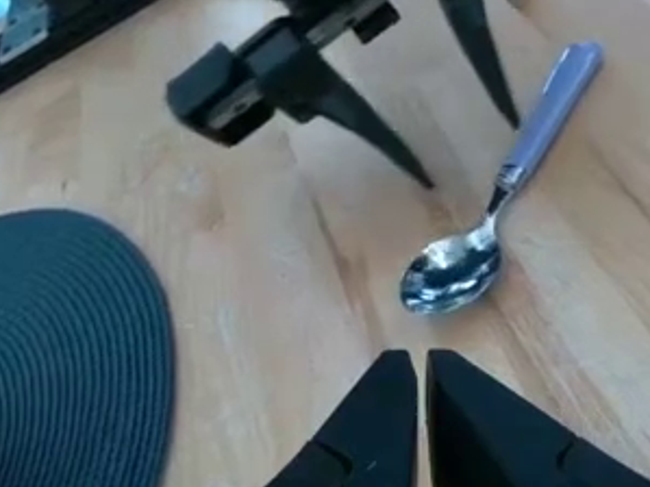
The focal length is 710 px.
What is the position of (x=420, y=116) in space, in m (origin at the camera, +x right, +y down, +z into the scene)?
(0.047, -0.063, 0.347)

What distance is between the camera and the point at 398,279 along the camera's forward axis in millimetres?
289

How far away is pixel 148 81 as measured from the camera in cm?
49.7

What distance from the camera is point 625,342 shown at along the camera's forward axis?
0.755ft

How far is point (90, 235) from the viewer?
404 millimetres

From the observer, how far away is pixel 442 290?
26.5 centimetres

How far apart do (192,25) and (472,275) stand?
1.139ft

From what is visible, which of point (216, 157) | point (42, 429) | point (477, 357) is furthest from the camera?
point (216, 157)

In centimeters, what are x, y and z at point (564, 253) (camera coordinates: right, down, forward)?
(9.0, 0.4, 26.3)

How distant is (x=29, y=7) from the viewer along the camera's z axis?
63.0 centimetres

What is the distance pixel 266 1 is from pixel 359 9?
217 millimetres

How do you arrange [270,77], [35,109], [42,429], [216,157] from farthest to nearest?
[35,109]
[216,157]
[42,429]
[270,77]

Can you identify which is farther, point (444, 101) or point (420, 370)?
point (444, 101)

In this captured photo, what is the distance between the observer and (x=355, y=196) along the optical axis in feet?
1.089

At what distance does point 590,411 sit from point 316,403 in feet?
0.330

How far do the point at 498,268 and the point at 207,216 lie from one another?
0.167 metres

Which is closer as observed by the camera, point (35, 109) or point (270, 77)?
point (270, 77)

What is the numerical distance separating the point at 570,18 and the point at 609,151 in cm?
9.7

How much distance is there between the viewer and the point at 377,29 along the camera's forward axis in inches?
12.81

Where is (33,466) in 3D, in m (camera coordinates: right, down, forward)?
(-0.128, 0.098, 0.312)

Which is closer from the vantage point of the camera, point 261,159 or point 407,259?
point 407,259

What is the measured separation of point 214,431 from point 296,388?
0.038 metres

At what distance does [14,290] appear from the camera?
403mm
